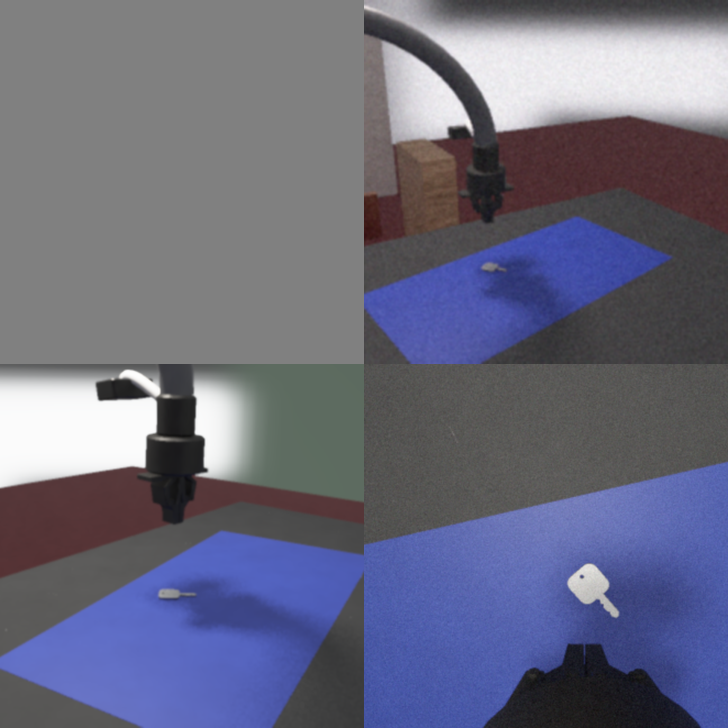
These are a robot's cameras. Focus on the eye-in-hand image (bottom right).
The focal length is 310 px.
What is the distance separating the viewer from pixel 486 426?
0.803ft

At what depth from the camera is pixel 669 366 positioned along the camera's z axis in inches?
8.83

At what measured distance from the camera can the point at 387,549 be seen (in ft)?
0.874

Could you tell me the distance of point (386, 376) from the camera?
24.7 centimetres

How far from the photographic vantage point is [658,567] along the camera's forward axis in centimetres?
24.6

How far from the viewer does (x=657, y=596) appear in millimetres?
250

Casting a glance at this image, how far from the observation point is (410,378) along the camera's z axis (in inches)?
9.67

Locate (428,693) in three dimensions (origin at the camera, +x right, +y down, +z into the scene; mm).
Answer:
(-99, 126, 282)

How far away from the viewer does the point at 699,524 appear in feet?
0.780

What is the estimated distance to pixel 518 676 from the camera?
0.272 m

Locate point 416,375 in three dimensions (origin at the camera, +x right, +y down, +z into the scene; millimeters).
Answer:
(-95, -128, 245)
